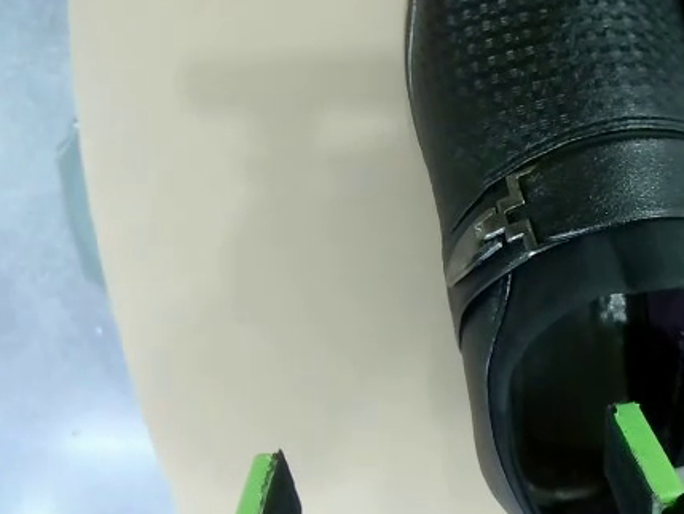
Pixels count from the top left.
**Question:** Depth of the spot at column 622, row 181 from the viewer?
A: 6.1 centimetres
B: 26.8 centimetres
C: 56.5 centimetres
D: 12.7 centimetres
**Answer:** D

**Question:** Depth of the spot at column 348, row 64 from the viewer?
A: 31.3 centimetres
B: 72.7 centimetres
C: 20.5 centimetres
D: 47.7 centimetres
**Answer:** C

**Question:** Depth of the spot at column 563, row 15 from the viewer?
A: 5.0 centimetres
B: 8.5 centimetres
C: 14.5 centimetres
**Answer:** C

**Question:** Depth of the spot at column 386, row 331 from the viewer?
A: 14.0 centimetres
B: 23.7 centimetres
C: 8.2 centimetres
**Answer:** B

**Question:** Depth of the spot at column 477, row 211 from the viewer?
A: 16.1 centimetres
B: 33.4 centimetres
**Answer:** A

**Question:** Depth of the spot at column 163, row 420 from the viewer?
A: 17.6 centimetres
B: 25.8 centimetres
C: 12.0 centimetres
D: 8.2 centimetres
**Answer:** B

